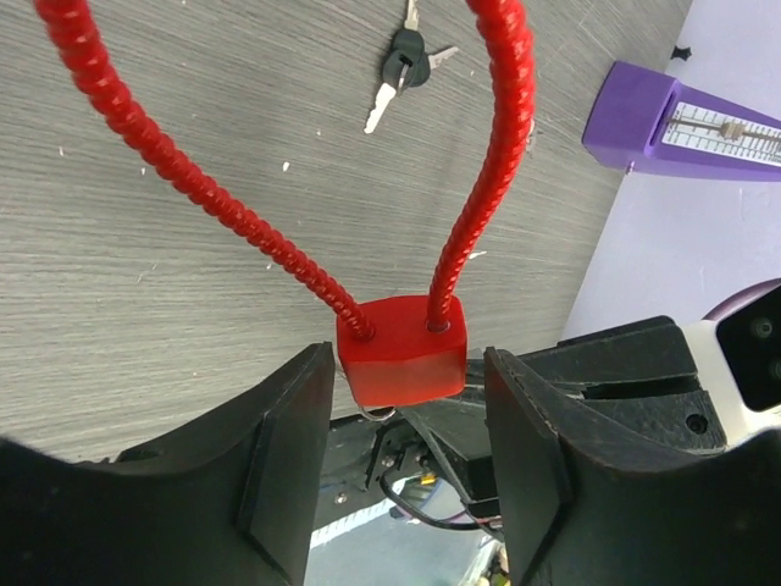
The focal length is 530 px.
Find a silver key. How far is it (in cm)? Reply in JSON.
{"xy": [385, 94], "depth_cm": 33.7}
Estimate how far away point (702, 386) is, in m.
0.21
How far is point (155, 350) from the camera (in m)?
0.29
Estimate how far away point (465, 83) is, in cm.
39.7
